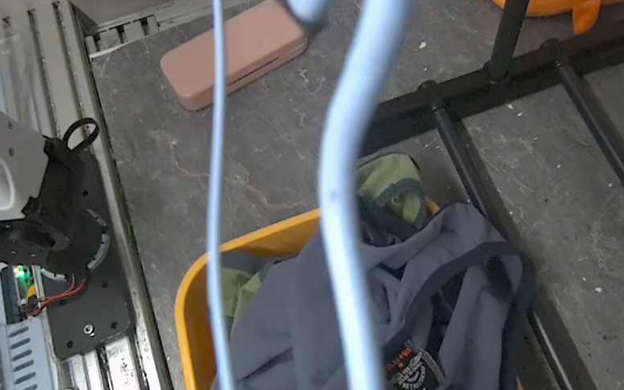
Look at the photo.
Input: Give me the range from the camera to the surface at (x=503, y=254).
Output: ~438 millimetres
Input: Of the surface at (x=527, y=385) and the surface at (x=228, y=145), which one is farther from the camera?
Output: The surface at (x=228, y=145)
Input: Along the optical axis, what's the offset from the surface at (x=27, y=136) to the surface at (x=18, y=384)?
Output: ~84 millimetres
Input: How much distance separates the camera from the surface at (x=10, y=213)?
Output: ~448 millimetres
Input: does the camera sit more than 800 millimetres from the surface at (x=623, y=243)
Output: No
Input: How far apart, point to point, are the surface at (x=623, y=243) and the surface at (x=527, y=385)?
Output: ~175 millimetres
